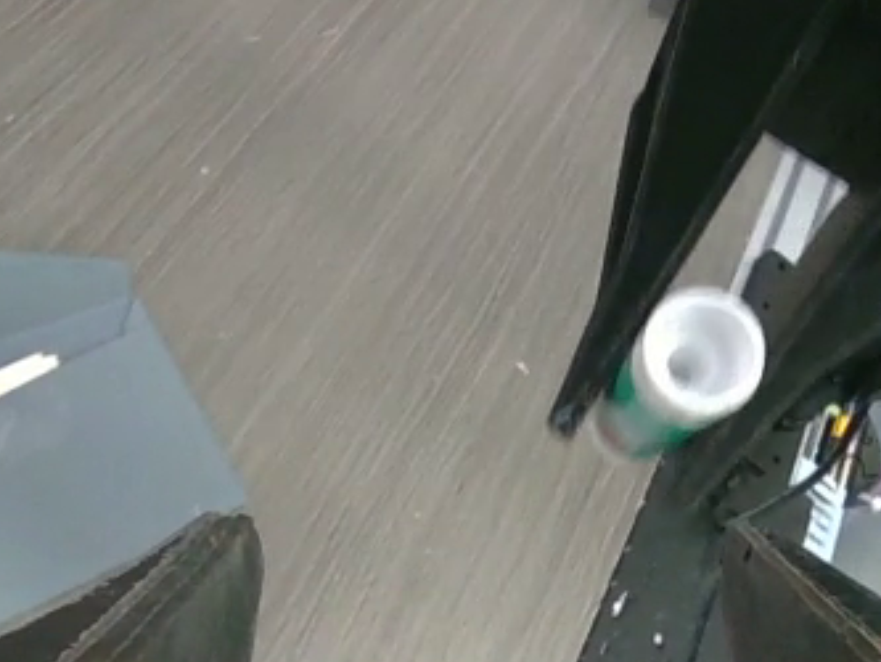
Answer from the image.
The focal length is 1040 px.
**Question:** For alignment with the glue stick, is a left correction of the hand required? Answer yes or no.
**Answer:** no

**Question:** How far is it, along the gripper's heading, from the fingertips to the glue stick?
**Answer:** About 33 millimeters.

